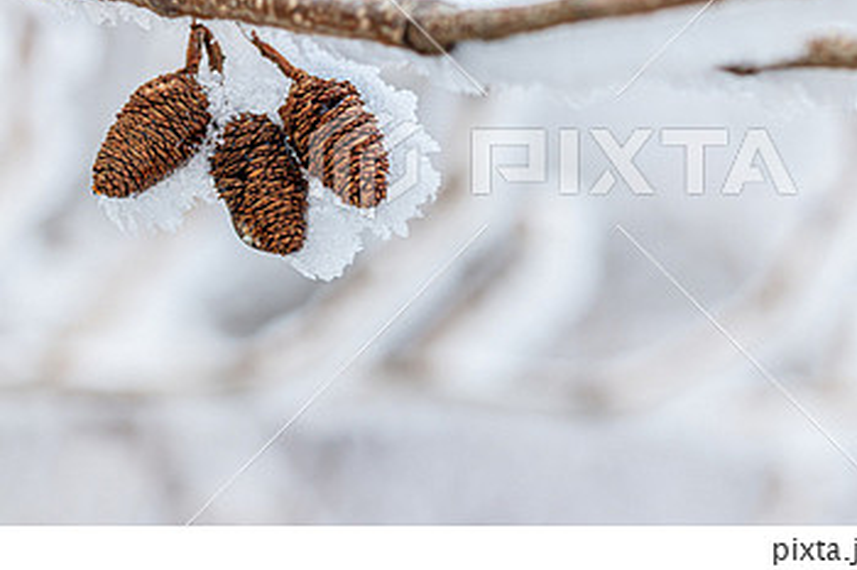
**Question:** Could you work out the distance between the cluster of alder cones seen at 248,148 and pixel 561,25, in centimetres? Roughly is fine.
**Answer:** 5

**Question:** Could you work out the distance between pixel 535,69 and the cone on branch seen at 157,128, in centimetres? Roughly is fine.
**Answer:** 5

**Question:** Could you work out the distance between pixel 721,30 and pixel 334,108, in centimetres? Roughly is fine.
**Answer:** 5

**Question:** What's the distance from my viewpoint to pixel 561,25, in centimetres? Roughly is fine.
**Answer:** 17

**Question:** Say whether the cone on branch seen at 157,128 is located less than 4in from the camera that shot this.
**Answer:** nope

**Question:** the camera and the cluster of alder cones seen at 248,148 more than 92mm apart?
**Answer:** yep

